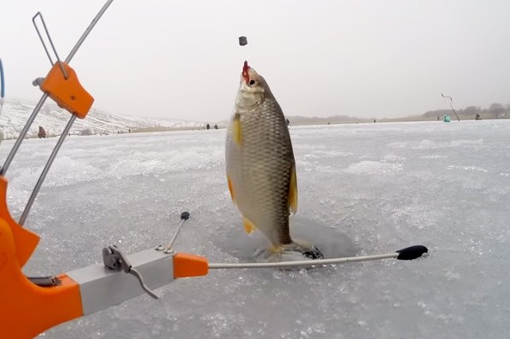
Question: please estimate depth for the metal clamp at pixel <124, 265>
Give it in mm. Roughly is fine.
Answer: 238 millimeters

